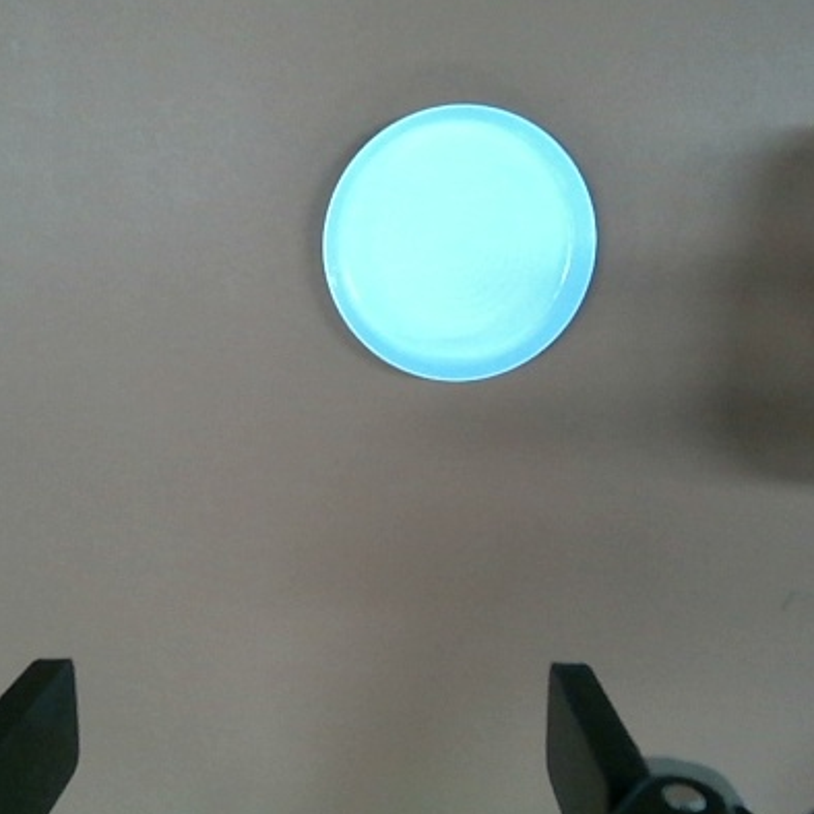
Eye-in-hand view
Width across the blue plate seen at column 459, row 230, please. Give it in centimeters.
about 18.7cm
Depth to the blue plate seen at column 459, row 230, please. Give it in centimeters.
about 55.9cm
